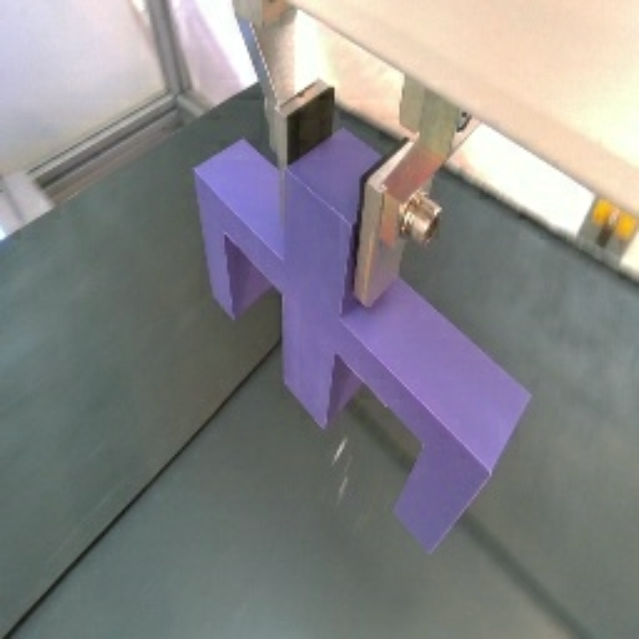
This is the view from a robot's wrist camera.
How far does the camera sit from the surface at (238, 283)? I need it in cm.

23.1 cm

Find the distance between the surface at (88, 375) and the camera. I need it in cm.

35.6 cm

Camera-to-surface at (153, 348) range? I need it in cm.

38.8 cm

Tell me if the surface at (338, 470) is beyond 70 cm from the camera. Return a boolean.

false

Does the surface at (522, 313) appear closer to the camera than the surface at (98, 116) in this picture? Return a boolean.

true

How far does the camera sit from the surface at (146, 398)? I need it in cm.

38.4 cm

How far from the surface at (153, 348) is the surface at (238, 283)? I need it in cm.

19.8 cm

